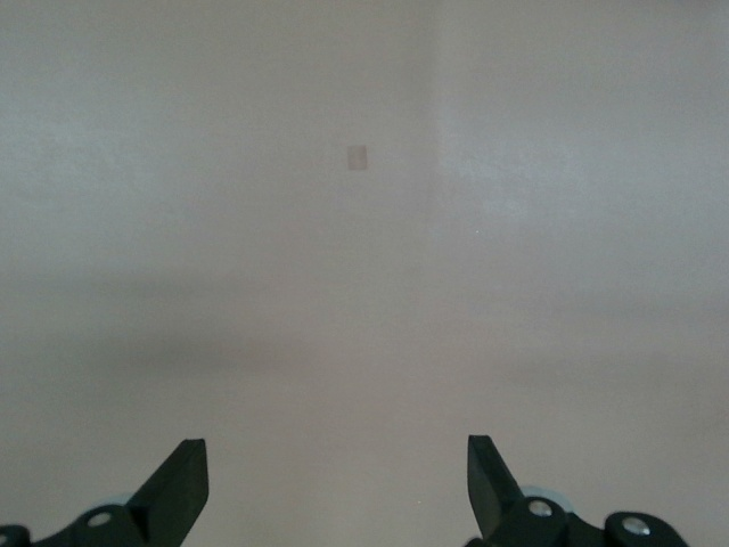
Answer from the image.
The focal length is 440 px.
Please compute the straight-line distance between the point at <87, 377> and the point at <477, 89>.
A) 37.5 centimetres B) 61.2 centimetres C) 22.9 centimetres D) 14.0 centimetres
B)
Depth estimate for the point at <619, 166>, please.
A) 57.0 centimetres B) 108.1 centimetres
A)
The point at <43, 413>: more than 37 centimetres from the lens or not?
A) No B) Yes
B)
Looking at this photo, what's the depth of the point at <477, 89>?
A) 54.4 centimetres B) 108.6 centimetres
A)
